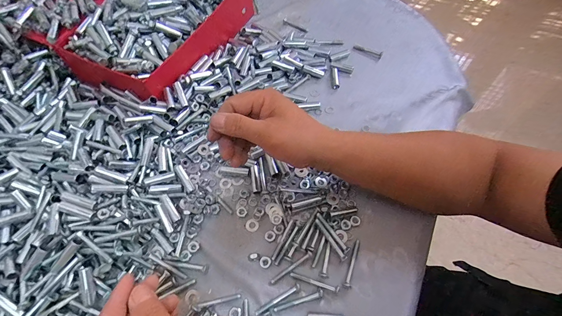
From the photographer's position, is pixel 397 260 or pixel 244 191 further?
pixel 244 191

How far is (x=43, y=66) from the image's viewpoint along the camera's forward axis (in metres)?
0.461

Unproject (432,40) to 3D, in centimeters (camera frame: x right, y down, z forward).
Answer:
(27.9, -21.7, 52.5)

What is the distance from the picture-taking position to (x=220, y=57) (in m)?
0.486

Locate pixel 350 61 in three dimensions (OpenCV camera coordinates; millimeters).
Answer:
(123, -170, 503)

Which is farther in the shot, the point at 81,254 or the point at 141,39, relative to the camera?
the point at 141,39

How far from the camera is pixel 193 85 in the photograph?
17.17 inches

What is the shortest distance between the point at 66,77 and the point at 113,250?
0.328m

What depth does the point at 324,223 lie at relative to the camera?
345 millimetres

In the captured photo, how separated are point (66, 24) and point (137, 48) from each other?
12.6 cm

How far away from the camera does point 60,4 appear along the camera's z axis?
0.462 meters

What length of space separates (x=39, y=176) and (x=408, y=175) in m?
0.466

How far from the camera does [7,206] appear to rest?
0.352m

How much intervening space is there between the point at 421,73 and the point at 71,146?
1.808 ft

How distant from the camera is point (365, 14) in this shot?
1.841ft

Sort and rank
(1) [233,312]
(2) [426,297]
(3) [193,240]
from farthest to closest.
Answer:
1. (2) [426,297]
2. (3) [193,240]
3. (1) [233,312]

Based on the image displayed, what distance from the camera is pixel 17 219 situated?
342 millimetres

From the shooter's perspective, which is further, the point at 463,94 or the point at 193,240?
the point at 463,94

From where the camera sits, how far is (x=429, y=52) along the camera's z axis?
513mm

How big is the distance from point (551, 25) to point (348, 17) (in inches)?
76.72

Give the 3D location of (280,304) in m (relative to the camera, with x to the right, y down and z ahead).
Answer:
(0.000, 0.160, 0.311)

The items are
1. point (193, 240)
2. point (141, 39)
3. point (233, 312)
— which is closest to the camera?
point (233, 312)

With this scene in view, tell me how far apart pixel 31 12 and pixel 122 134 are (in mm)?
263
